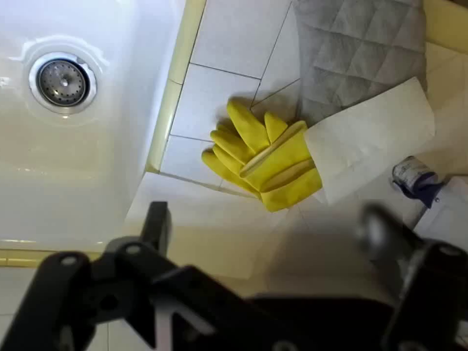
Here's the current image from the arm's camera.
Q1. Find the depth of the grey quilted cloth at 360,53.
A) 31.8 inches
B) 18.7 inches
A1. B)

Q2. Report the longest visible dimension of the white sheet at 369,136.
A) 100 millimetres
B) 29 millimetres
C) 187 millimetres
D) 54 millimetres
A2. C)

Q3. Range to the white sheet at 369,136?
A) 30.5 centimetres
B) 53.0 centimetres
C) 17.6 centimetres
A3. B)

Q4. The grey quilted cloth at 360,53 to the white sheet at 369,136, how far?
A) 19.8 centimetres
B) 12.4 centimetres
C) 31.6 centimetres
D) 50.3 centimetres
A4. B)

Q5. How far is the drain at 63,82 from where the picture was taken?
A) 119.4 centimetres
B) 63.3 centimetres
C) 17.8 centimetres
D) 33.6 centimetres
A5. B)

